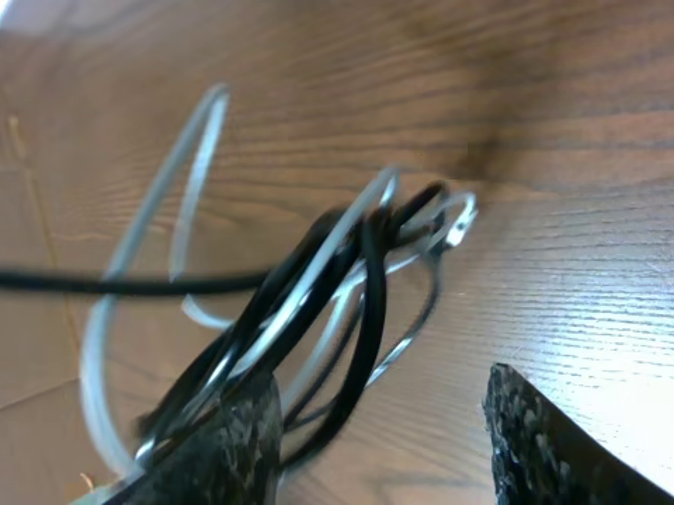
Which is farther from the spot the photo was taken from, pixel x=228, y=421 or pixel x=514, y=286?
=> pixel x=514, y=286
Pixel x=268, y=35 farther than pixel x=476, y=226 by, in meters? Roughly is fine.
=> 0.08
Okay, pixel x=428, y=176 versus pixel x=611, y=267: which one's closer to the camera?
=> pixel x=611, y=267
